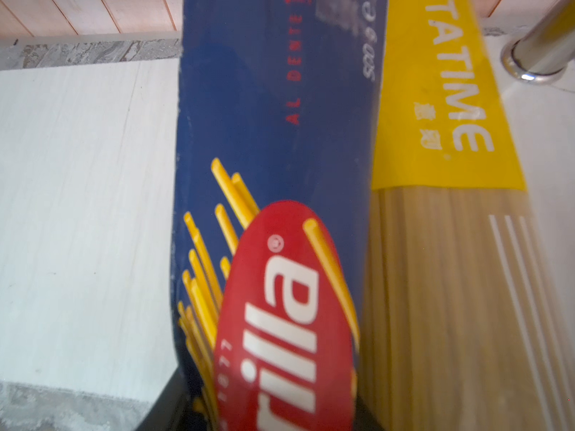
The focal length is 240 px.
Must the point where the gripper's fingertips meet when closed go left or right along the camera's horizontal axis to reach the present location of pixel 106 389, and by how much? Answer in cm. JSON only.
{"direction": "left", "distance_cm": 7.4}

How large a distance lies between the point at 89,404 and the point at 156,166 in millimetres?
175

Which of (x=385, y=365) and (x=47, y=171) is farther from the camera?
(x=47, y=171)

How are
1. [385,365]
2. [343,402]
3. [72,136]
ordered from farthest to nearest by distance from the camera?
[72,136] > [385,365] > [343,402]

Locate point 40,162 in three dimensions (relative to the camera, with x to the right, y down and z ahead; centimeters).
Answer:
(-16.8, -3.4, 13.9)

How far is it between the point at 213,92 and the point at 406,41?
0.366 feet

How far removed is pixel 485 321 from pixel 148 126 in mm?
189

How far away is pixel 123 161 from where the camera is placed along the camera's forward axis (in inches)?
5.51

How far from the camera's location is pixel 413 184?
10.7 centimetres

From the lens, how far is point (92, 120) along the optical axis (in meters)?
0.148

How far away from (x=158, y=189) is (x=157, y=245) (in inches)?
1.25

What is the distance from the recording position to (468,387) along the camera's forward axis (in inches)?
3.53

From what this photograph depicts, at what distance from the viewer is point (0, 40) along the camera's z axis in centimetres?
26.2

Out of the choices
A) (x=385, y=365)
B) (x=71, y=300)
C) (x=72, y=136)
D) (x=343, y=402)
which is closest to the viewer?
(x=343, y=402)

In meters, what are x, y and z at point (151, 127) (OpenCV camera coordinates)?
(-0.090, -0.055, 0.146)

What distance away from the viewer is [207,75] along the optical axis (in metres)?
0.065

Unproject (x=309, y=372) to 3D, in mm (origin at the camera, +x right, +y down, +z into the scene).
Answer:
(4, 30, 50)

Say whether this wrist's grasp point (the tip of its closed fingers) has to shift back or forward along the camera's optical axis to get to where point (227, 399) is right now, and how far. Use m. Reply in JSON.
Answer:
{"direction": "back", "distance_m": 0.044}

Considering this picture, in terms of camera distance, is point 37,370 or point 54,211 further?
point 54,211

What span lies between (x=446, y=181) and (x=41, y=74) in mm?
273

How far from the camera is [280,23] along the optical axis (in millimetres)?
67

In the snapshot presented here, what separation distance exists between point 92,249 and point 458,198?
0.182 metres

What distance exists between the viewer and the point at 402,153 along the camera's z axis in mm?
111

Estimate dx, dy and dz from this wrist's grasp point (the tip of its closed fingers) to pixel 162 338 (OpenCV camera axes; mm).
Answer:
(-48, 10, 22)

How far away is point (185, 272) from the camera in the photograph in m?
0.059

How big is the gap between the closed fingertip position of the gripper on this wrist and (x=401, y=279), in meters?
0.064

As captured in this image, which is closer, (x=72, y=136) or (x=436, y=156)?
(x=436, y=156)
